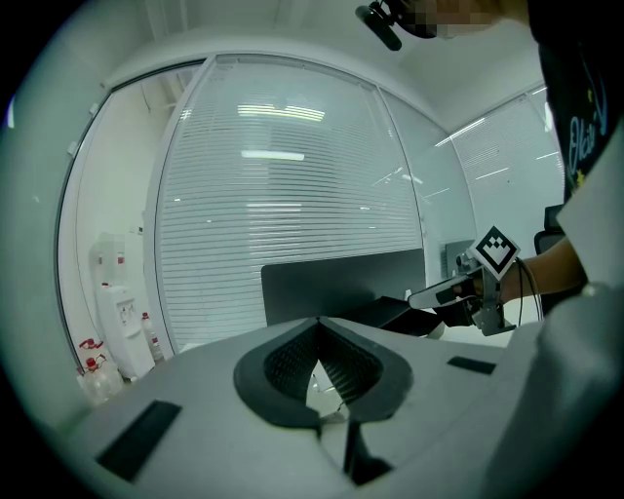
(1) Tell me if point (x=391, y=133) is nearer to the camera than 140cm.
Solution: yes
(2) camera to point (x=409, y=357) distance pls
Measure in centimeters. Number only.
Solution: 5
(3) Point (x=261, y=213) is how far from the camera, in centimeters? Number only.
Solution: 49
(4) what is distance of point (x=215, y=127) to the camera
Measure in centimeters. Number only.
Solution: 44
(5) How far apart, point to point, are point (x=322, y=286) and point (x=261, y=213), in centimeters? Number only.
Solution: 32
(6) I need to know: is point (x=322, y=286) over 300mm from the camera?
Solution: yes
